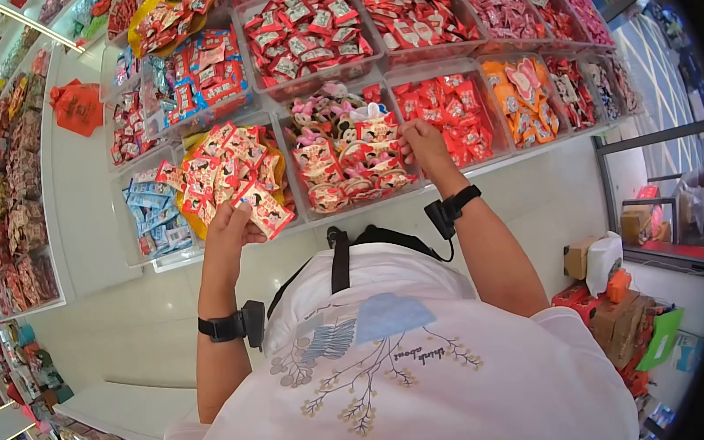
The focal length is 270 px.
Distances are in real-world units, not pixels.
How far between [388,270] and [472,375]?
0.760 ft

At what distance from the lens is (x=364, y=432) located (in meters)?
0.13

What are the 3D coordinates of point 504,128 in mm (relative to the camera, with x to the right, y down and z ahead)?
(365, -206, 541)

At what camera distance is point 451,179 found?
420 millimetres

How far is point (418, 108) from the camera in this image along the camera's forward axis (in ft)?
1.93

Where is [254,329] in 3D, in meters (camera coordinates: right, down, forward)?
(-0.140, 0.164, 0.363)

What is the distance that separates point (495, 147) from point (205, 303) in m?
0.71

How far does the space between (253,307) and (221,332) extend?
0.06 m

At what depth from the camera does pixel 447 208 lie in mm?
432

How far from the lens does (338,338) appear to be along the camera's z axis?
0.23 metres

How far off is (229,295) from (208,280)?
41 millimetres

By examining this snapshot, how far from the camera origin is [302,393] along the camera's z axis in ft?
0.56

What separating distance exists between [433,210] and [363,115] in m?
0.24

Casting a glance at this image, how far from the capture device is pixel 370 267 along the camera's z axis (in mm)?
383

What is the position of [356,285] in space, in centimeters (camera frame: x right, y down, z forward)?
(0.8, 8.7, 36.2)

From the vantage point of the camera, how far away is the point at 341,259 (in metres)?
0.41

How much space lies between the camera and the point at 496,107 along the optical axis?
21.22 inches

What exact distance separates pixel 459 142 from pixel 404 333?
54.8cm
